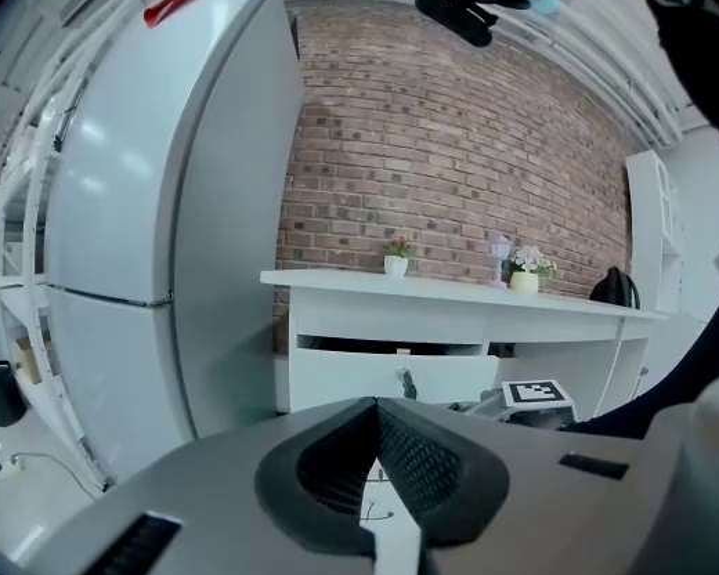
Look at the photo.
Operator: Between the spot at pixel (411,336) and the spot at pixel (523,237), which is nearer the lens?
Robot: spot at pixel (411,336)
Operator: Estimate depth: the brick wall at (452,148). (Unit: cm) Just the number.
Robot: 80.4
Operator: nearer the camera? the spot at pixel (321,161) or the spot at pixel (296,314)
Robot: spot at pixel (296,314)
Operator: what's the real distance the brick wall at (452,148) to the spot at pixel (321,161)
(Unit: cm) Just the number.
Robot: 58.7
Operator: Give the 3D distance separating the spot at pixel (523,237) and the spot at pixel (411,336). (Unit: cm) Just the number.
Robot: 96.0
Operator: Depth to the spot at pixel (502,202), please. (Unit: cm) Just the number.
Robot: 82.9
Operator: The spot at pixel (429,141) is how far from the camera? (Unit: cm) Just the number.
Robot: 80.1
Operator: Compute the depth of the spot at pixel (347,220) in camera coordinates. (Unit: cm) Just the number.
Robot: 83.2
